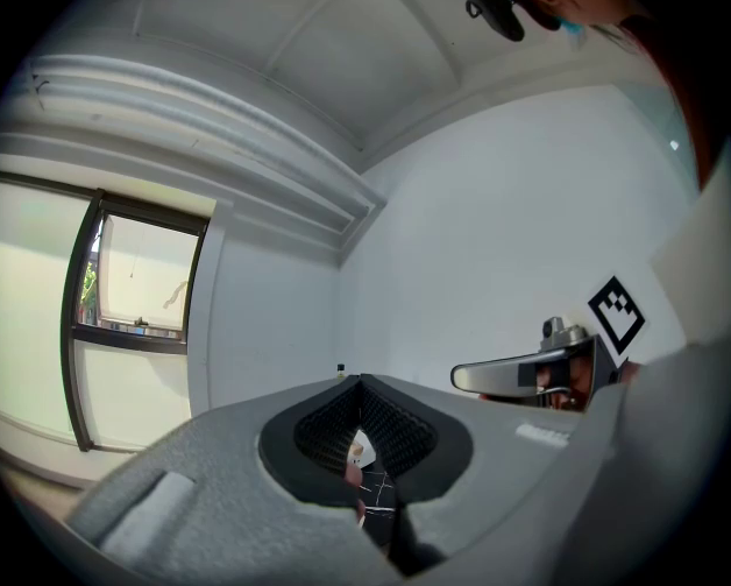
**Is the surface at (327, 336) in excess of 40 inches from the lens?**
yes

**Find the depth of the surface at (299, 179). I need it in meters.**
0.998 meters

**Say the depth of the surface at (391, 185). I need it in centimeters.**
128.1 centimeters

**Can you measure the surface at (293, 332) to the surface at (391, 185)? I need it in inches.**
53.9 inches

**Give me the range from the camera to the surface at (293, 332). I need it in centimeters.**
119.9 centimeters

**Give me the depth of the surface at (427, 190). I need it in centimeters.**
104.7 centimeters

